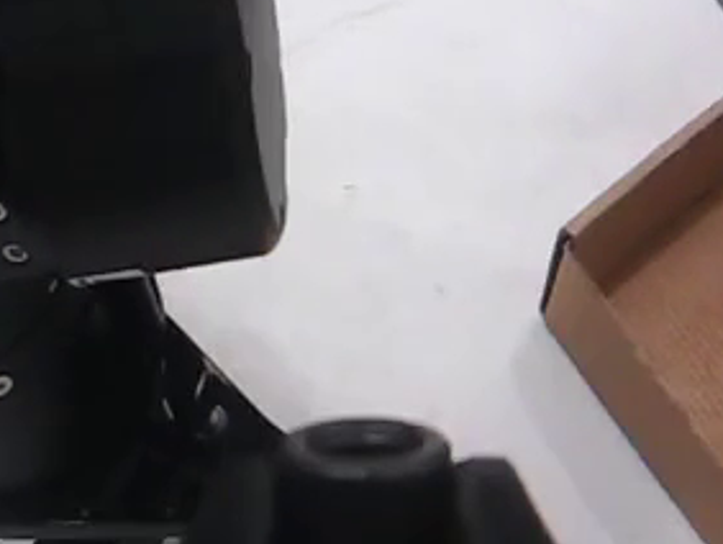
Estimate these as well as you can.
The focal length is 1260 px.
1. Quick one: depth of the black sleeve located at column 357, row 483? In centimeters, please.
10.5 centimeters.
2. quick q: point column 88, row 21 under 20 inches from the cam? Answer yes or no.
Yes.
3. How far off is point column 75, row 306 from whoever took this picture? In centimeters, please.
28.8 centimeters.
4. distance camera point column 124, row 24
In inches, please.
8.4 inches.
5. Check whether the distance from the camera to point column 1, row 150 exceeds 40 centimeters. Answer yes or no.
No.
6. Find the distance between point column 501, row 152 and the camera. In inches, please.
18.6 inches.
